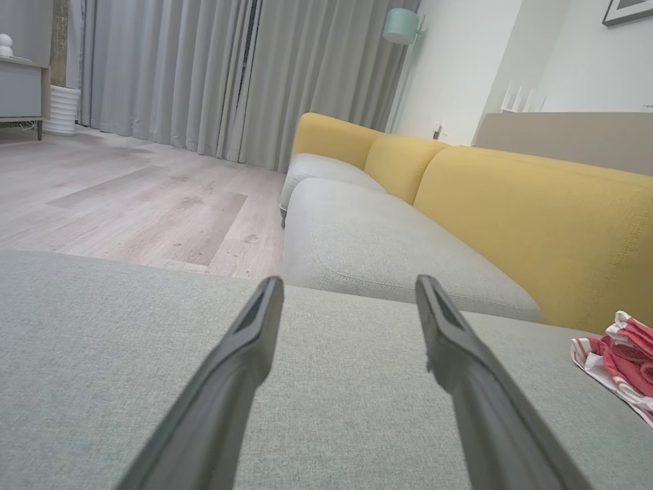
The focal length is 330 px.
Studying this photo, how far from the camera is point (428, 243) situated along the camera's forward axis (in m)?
0.860

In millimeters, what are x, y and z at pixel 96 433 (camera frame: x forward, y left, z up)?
(191, 133, -109)

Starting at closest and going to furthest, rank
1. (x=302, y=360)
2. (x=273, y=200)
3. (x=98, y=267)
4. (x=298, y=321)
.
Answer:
(x=302, y=360) → (x=298, y=321) → (x=98, y=267) → (x=273, y=200)

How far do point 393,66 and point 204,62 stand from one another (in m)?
1.834

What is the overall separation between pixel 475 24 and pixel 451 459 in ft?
8.364

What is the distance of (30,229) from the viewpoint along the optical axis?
117.2cm

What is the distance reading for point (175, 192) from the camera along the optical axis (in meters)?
1.986

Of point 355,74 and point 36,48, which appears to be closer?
point 36,48

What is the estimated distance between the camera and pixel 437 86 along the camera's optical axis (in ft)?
8.035

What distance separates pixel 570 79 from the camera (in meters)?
1.552

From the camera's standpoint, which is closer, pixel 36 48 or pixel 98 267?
pixel 98 267

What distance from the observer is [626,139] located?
0.973m

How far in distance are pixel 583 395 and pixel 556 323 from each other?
48.5 centimetres

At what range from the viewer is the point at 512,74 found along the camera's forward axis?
1726 millimetres

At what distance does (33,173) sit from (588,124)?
2437 mm

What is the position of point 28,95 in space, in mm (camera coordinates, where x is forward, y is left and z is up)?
(2131, 1851, 931)

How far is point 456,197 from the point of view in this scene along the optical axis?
1303 mm

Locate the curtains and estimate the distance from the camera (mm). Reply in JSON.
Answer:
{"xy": [183, 75], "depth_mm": 3229}
